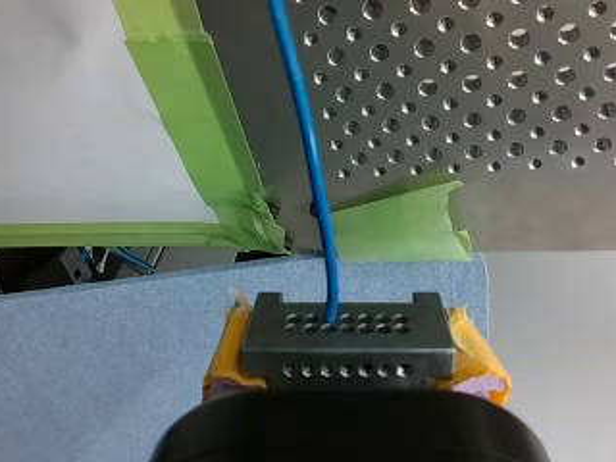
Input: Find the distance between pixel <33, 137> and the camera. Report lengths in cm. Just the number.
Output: 35.4
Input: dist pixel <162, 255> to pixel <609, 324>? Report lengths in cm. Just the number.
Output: 74.5
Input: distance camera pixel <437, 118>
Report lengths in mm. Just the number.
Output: 285
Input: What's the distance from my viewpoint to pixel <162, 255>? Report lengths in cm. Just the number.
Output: 107.7
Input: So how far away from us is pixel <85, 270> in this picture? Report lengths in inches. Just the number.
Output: 36.1
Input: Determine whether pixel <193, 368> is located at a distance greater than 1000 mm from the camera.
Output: No
